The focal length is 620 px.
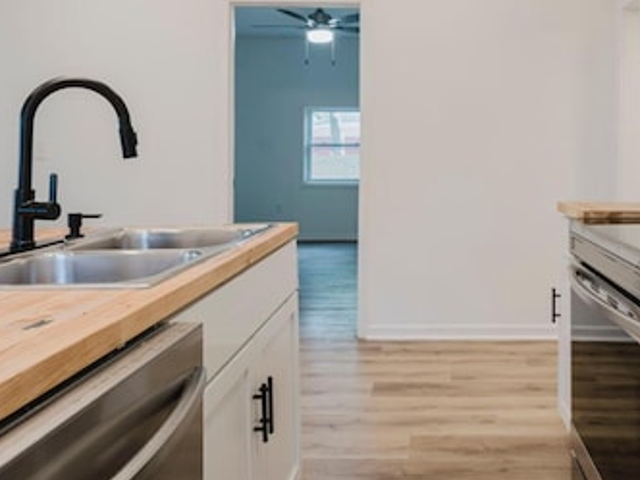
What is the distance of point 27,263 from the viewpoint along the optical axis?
1457mm

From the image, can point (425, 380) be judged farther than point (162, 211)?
No

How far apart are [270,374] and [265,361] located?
0.20 ft

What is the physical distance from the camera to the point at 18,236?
5.02ft

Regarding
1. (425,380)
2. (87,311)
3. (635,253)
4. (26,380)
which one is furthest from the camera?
(425,380)

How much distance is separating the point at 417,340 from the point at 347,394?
918 mm

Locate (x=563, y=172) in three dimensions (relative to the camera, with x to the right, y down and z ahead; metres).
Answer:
(1.48, -0.40, 3.52)

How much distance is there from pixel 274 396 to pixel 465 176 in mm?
2355

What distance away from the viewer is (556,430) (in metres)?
2.41

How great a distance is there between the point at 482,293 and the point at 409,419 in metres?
1.31

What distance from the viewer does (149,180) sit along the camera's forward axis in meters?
4.03

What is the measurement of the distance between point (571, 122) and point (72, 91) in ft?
9.91

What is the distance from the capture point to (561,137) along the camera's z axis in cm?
351

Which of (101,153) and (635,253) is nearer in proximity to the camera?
(635,253)

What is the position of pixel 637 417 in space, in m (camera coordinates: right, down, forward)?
(0.66, 0.37, 1.23)

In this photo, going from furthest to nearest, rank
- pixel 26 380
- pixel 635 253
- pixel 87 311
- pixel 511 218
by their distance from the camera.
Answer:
1. pixel 511 218
2. pixel 635 253
3. pixel 87 311
4. pixel 26 380

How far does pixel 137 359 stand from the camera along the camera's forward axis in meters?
0.90

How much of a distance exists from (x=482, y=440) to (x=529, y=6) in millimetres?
2520

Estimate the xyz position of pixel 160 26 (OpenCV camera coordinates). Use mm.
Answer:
(-946, -1318, 3907)

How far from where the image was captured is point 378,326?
3.83 meters

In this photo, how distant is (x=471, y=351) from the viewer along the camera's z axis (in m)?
3.51

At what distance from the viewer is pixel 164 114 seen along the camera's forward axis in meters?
3.96

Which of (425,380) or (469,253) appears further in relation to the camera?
(469,253)
